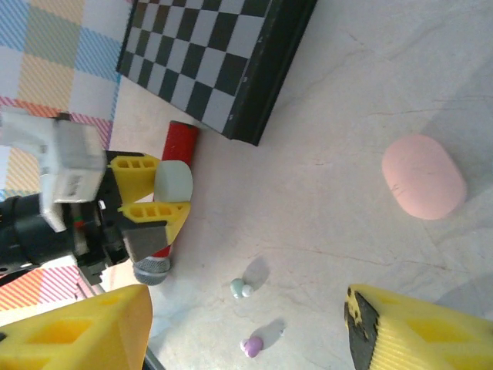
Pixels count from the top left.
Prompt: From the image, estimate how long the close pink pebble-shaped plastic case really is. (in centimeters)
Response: 5.7 cm

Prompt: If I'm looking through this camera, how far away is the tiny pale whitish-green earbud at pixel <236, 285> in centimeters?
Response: 32.8 cm

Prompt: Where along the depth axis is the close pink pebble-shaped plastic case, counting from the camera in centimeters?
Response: 19.7 cm

